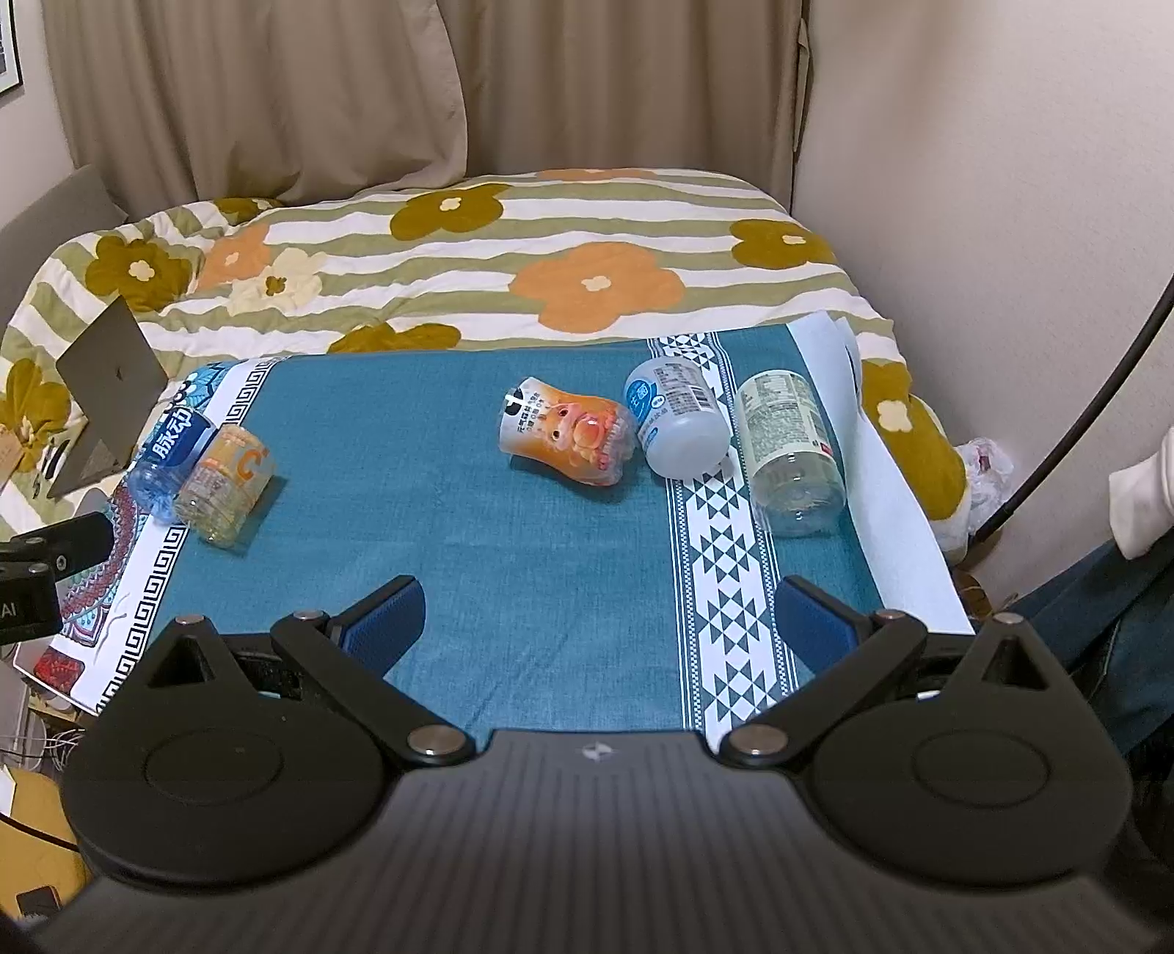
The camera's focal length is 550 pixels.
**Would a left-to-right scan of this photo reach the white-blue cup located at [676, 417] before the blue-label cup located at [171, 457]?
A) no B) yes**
A) no

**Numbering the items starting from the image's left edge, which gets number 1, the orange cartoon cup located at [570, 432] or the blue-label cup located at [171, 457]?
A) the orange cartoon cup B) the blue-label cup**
B) the blue-label cup

